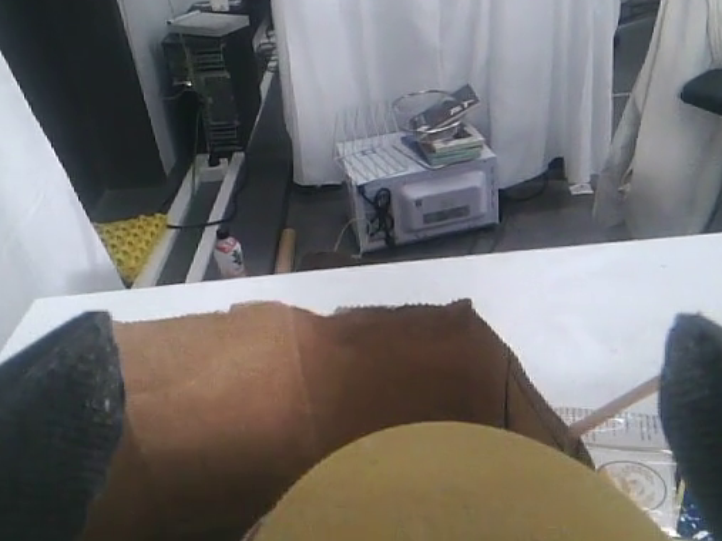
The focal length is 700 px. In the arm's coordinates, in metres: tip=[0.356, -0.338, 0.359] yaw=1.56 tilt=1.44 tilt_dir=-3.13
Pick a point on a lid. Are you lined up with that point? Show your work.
Lid: at (459, 491)
Going straight down, the gripper lands at: (425, 513)
Error right in the image ≈ 0.007 m
Error up in the image ≈ 0.004 m
Image right, in the arm's axes = (cos(yaw), sin(yaw)) = (cos(1.56), sin(1.56)) = (0.011, 1.000)
Image up, in the arm's axes = (-sin(yaw), cos(yaw)) = (-1.000, 0.011)
Move = error right × image right + error up × image up = 0.007 × (0.011, 1.000) + 0.004 × (-1.000, 0.011) = (-0.004, 0.007) m
Target = tip + move = (0.356, -0.338) + (-0.004, 0.007) = (0.352, -0.331) m
Length of the move = √((-0.004)² + 0.007²) = 0.008 m
Lined up (within 0.02 m)? 0.008 < 0.02, so yes
